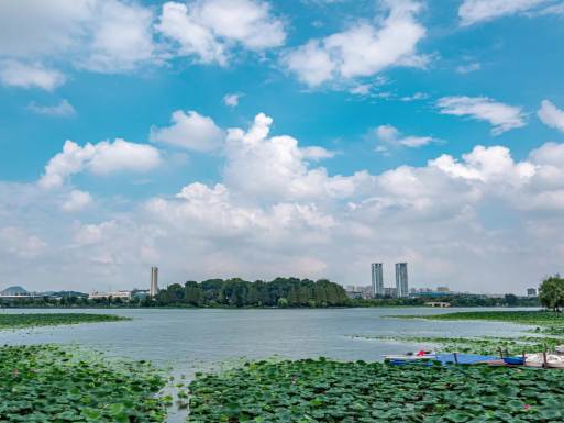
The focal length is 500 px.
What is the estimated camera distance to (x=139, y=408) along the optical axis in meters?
14.4

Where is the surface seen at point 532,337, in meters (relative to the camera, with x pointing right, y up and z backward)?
(19.21, -9.74, -40.41)

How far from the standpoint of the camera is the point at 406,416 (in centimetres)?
1275

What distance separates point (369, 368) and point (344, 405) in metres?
7.36

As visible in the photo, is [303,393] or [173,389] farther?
[173,389]

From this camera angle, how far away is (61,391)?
49.0 ft

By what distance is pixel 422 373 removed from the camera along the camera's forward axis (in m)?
19.1

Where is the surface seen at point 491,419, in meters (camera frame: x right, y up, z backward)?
(4.88, -4.86, -12.19)

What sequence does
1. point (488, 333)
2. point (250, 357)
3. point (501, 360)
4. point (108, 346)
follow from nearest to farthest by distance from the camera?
1. point (501, 360)
2. point (250, 357)
3. point (108, 346)
4. point (488, 333)

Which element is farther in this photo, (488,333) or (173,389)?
(488,333)

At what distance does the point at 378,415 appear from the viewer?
42.1 ft

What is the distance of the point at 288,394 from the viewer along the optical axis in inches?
621

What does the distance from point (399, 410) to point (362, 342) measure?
29.3 metres

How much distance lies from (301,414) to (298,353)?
70.5 ft

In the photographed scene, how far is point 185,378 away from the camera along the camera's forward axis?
22.4 metres

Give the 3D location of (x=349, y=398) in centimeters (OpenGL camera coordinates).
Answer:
(192, -543, -1483)

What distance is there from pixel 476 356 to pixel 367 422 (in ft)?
43.2

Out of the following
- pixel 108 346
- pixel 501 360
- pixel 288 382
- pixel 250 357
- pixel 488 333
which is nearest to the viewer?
pixel 288 382

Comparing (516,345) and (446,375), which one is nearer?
(446,375)

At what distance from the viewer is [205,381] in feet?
63.4

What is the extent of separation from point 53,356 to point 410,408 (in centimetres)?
2151

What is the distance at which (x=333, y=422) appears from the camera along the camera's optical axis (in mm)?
12667

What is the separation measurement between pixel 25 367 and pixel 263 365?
35.0 ft
